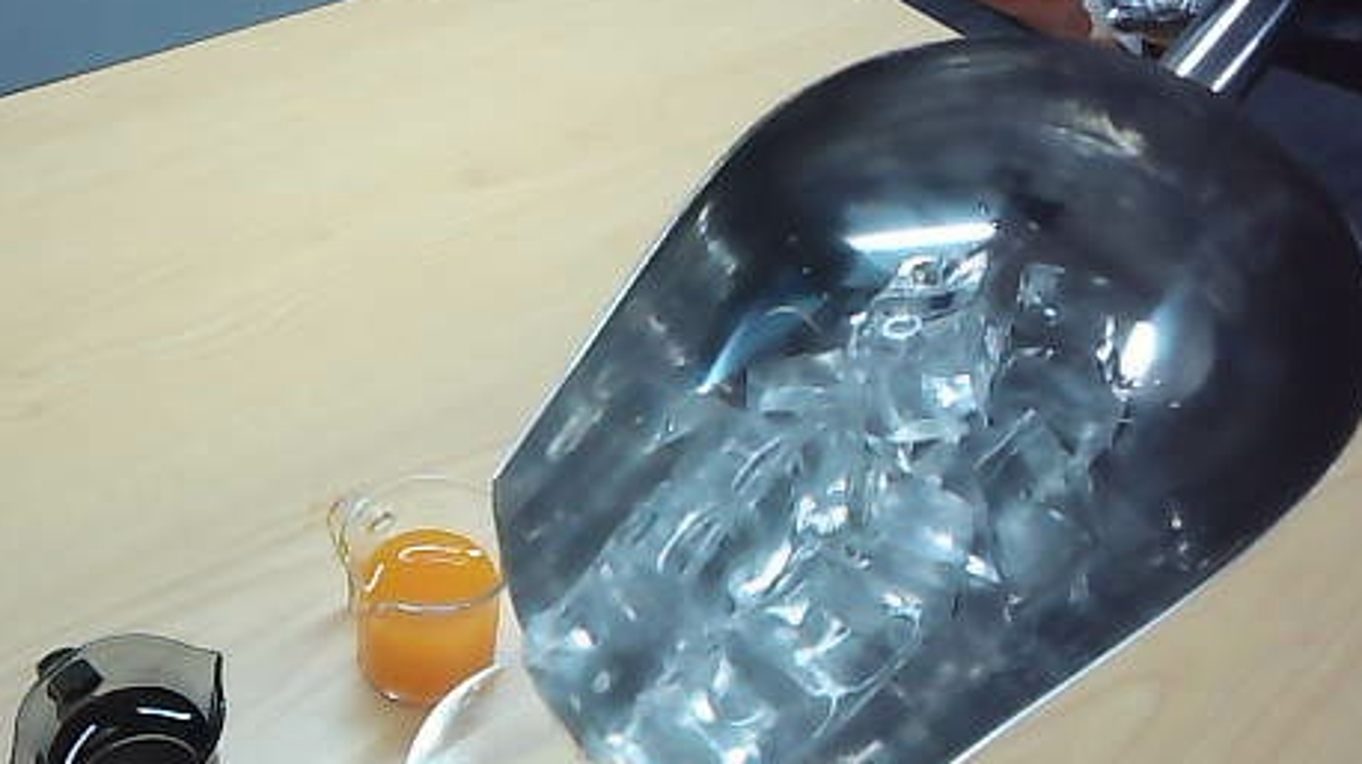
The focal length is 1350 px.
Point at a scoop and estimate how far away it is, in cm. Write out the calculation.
Pixel: (1080, 162)
Edge pixels: (577, 733), (1238, 116)
Apparent size = sqrt((1238 - 577)^2 + (733 - 116)^2) = 904 px
Actual size: about 16.6 cm
Distance = focal length * actual size / apparent size = 1350 * 16.6 / 904 = 24.8 cm
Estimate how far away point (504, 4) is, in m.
0.84
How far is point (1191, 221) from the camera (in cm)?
25.0
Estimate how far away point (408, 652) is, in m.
0.45
